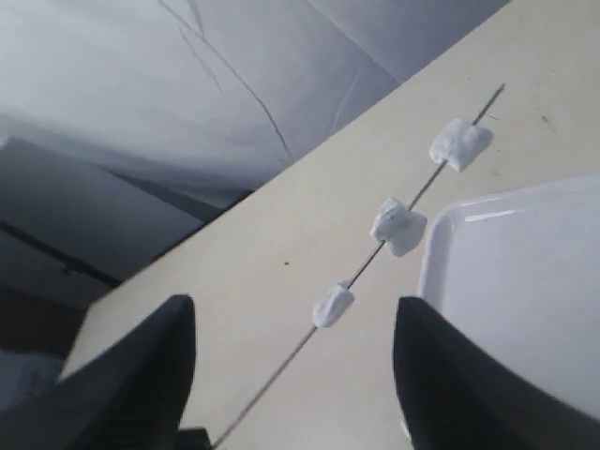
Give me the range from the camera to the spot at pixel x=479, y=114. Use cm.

45.4 cm

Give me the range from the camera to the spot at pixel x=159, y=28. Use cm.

69.3 cm

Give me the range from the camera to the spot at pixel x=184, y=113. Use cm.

83.2 cm

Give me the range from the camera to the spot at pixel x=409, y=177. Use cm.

48.5 cm

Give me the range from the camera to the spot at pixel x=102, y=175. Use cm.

128.0 cm

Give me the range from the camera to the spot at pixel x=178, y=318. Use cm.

10.1 cm

